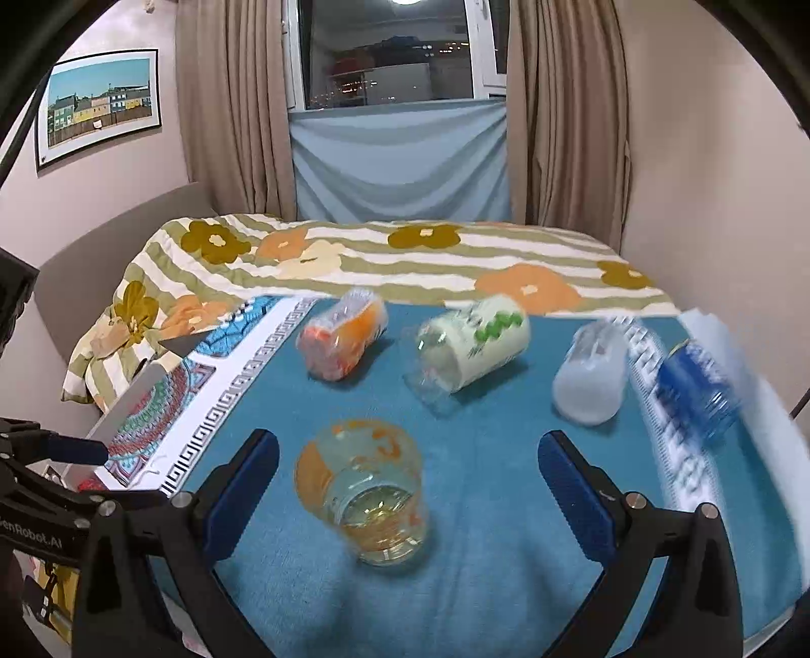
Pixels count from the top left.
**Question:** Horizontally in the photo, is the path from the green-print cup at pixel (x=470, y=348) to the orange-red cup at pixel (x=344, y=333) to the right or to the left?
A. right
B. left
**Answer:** B.

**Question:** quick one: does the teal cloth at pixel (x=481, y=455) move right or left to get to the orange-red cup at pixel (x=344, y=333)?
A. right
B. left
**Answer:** B.

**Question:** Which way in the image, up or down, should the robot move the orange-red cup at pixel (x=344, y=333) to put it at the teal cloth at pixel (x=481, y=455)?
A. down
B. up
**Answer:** A.

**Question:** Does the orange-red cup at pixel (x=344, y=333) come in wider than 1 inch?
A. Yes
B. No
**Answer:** A.

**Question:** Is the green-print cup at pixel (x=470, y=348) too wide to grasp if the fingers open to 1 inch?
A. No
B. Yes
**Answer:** B.

